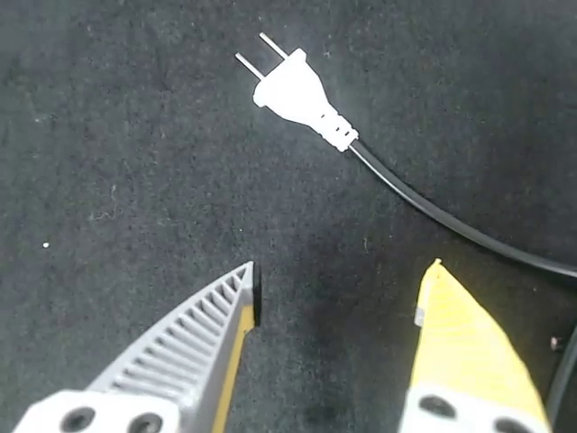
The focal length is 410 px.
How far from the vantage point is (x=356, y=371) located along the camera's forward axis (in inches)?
5.66

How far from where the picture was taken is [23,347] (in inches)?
6.32

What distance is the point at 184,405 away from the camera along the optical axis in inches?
3.02

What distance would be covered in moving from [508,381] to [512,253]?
7.4cm

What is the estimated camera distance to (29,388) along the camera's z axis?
0.521 feet

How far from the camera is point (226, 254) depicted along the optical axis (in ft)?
0.50

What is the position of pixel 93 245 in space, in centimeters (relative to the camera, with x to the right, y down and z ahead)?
(-7.2, 1.3, 16.1)

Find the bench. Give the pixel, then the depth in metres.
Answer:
[109, 162], 0.163 metres

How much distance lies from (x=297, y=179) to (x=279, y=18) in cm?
6.4

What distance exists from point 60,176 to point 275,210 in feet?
0.29

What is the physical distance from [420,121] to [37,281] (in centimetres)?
15.9

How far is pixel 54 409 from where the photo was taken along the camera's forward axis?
0.07m

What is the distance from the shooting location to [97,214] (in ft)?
0.53

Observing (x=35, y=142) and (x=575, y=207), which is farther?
(x=35, y=142)

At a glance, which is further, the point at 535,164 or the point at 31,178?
the point at 31,178

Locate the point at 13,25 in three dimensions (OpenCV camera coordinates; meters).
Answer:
(-0.114, -0.080, 0.176)

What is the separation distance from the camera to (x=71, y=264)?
16.1 cm
